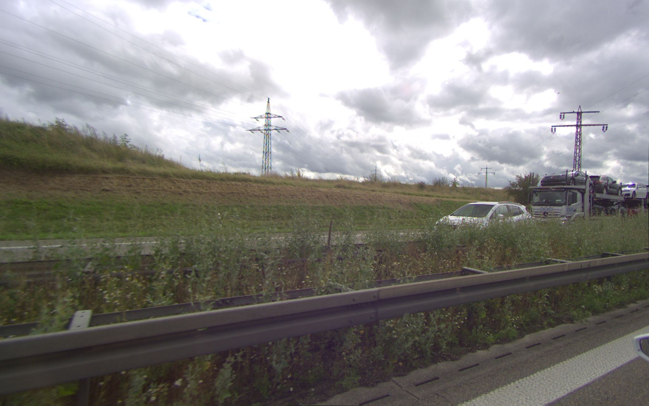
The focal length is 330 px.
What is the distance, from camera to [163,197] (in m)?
17.9

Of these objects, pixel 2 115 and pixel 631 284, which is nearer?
pixel 631 284

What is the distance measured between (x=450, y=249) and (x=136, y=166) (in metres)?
19.3

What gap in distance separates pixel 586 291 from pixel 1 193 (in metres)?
20.9

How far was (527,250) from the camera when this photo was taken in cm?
526

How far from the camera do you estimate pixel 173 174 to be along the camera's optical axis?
65.7 ft

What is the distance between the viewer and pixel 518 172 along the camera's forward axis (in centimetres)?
3731

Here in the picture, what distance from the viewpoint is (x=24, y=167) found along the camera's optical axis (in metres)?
16.5

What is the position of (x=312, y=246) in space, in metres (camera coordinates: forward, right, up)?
(4.90, -0.21, -0.58)

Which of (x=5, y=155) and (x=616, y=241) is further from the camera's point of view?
(x=5, y=155)

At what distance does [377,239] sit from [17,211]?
16.7m

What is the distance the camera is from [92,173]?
696 inches

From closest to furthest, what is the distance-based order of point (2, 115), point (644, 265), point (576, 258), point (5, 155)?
point (576, 258)
point (644, 265)
point (5, 155)
point (2, 115)

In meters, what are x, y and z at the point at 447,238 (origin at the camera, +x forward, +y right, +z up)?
(5.99, 2.16, -0.57)

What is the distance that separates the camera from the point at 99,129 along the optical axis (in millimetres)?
23341

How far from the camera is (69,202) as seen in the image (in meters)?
15.5

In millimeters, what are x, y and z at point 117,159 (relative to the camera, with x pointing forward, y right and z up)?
(19763, -12419, 2629)

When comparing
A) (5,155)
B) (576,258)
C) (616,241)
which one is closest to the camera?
(576,258)

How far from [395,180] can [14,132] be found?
103 ft

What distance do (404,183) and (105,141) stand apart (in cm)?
2792

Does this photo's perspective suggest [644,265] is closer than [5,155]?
Yes

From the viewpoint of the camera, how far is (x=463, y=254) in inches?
200

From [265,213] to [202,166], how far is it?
335 inches
